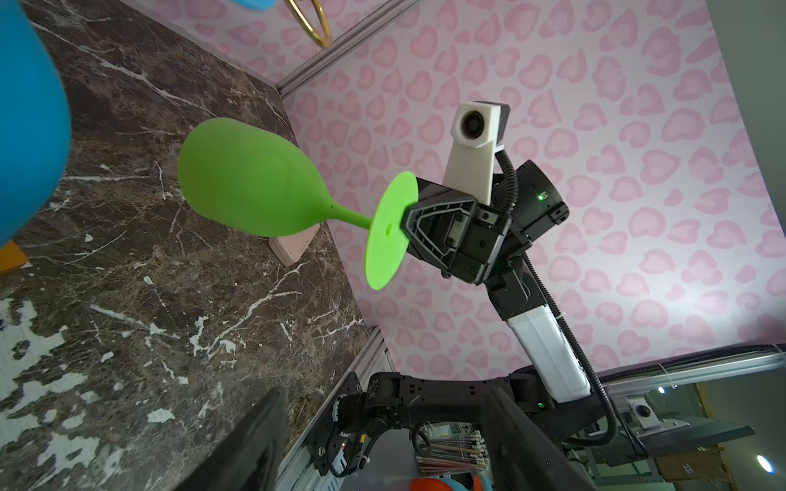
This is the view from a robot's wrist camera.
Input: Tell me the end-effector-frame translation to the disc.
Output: 0.1 cm right, 0.7 cm up and 9.6 cm forward
